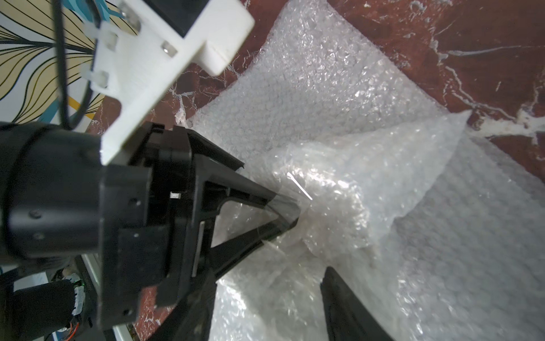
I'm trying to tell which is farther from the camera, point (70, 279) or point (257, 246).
point (70, 279)
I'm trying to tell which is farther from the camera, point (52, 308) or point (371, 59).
point (52, 308)
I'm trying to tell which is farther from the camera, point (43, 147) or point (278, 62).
point (278, 62)
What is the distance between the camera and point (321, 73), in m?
0.218
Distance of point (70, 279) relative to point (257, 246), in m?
0.370
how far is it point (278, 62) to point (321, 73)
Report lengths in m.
0.060
